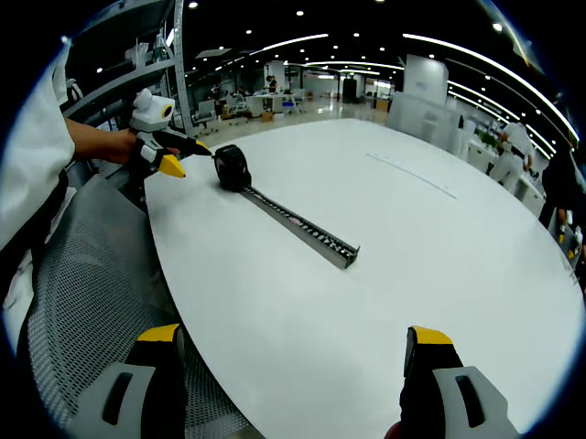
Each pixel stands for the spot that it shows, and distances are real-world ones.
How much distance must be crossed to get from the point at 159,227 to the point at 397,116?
4.201ft

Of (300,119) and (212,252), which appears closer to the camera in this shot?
(212,252)

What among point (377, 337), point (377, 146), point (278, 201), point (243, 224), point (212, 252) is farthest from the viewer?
point (377, 146)

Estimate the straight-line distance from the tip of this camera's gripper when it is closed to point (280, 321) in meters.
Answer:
0.065

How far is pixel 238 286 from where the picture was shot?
0.683ft

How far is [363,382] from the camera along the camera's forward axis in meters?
0.132

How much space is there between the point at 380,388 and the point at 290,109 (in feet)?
17.071

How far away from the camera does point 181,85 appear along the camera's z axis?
65.7cm

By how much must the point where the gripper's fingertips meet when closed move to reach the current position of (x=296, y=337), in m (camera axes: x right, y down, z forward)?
(-0.004, 0.039, 0.043)

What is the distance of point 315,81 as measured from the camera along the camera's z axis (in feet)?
15.356

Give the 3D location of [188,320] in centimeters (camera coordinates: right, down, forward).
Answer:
(-11.7, 9.6, 17.1)

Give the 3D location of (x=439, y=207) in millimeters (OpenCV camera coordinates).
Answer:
(308, -55, 333)

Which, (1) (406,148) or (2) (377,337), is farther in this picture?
(1) (406,148)

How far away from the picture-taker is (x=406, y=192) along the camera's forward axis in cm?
36.3

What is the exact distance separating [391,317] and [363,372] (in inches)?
2.72

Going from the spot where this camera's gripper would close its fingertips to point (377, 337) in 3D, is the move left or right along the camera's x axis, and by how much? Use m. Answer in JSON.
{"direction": "right", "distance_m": 0.079}

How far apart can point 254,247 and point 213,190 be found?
18.5cm

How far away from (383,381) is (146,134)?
468 millimetres

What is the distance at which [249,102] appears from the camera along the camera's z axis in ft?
12.606

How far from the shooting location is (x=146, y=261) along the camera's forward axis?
0.252 meters

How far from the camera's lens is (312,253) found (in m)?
0.244

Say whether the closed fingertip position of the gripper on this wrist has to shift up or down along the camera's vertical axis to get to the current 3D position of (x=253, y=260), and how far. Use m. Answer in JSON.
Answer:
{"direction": "up", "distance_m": 0.027}

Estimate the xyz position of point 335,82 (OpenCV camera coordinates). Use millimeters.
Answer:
(1262, -4809, 4763)

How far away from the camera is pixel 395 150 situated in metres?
0.569

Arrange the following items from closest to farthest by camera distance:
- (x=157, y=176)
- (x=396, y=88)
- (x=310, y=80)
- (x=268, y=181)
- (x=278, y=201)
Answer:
(x=278, y=201)
(x=268, y=181)
(x=157, y=176)
(x=396, y=88)
(x=310, y=80)

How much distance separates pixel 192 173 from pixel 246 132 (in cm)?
332.3

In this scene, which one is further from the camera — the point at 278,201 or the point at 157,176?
the point at 157,176
